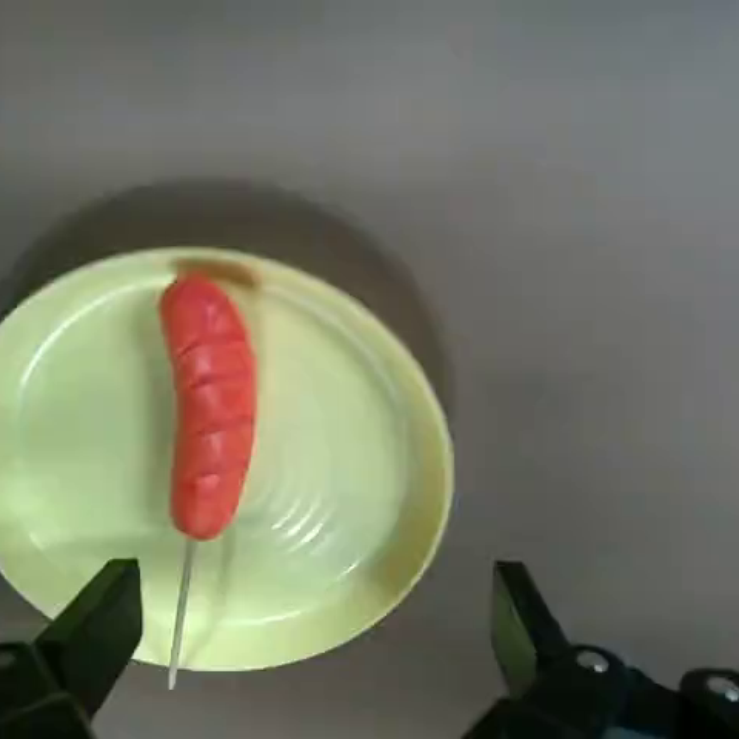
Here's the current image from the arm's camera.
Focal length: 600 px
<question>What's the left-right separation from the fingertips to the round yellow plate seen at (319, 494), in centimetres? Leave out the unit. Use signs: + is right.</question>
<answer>-0.7</answer>
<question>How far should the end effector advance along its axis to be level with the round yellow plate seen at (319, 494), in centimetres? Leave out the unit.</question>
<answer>9.1</answer>
